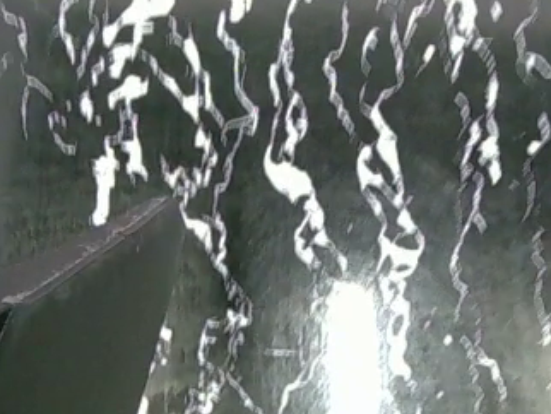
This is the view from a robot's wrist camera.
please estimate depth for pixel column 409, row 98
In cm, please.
Around 40.2 centimetres.
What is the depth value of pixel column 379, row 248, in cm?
Roughly 38.6 centimetres.
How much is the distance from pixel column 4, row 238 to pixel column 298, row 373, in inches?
It comes to 6.6 inches.
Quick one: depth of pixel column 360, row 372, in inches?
It's 14.8 inches away.
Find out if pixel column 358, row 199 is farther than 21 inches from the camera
No
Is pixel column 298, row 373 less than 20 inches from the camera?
Yes
